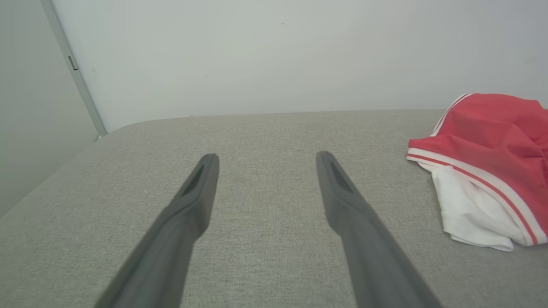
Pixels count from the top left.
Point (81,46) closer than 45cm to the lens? No
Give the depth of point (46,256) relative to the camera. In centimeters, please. 24.2cm
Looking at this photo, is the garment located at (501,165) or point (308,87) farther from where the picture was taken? Point (308,87)
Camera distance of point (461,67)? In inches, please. 23.8in
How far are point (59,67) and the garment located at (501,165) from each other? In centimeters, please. 87.1cm
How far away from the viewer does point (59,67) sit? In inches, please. 23.4in
